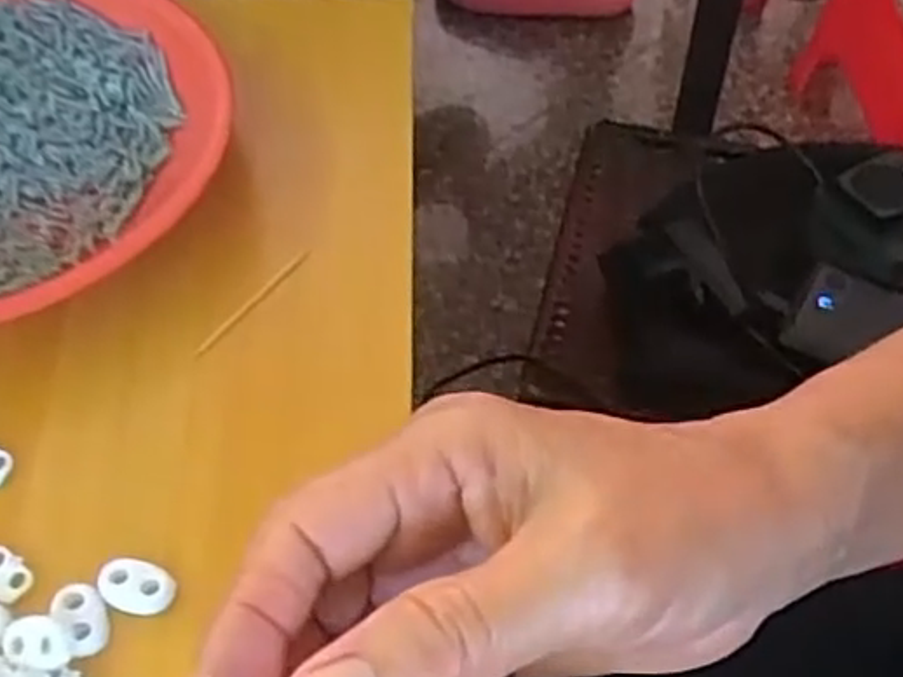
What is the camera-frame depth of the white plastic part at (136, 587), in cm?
31.8
